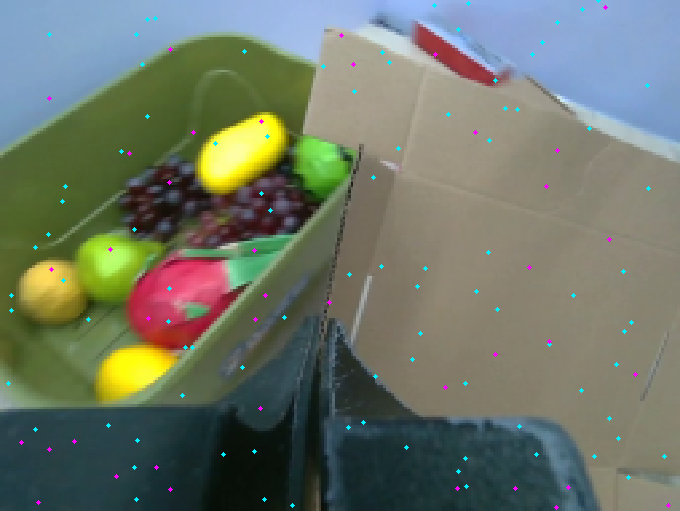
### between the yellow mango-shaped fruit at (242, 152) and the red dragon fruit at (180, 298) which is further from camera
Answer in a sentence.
Measured from the camera, the farther of the yellow mango-shaped fruit at (242, 152) and the red dragon fruit at (180, 298) is the yellow mango-shaped fruit.

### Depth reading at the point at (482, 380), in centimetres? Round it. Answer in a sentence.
The point at (482, 380) has a depth from the camera of 27 cm.

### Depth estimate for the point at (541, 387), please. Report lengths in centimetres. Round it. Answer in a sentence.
The point at (541, 387) lies at roughly 28 cm from the camera.

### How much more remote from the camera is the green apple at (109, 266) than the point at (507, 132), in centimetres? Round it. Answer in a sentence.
Relative to the camera, the green apple at (109, 266) is deeper than the point at (507, 132) by 16 cm.

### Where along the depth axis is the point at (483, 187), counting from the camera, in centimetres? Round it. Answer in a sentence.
The camera's distance to the point at (483, 187) comes out to 24 cm.

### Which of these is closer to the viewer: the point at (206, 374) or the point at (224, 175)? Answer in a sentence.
Of the point at (206, 374) and the point at (224, 175), the one in front from the camera's view is the point at (206, 374).

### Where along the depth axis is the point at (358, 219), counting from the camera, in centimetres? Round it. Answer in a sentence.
In camera coordinates, the point at (358, 219) has a depth of 23 cm.

